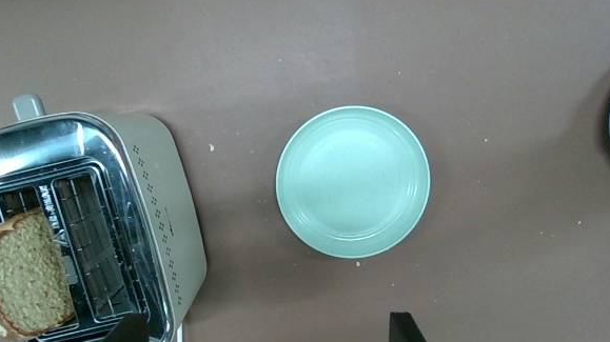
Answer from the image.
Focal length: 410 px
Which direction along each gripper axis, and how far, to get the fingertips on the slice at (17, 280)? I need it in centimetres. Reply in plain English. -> Move 22.8 centimeters to the left, 5.1 centimeters down and 17.6 centimeters forward.
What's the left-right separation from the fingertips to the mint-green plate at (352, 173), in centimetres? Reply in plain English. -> Should be 8.4 centimeters to the right.
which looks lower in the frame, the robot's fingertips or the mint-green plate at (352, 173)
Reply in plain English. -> In the frame, the robot's fingertips appear lower than the mint-green plate at (352, 173).
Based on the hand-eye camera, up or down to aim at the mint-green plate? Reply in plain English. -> Up, as the camera sees it.
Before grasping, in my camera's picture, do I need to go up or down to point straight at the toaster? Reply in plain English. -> Shift up.
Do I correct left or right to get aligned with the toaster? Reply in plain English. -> My answer: left.
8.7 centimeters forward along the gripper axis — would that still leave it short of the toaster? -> Yes.
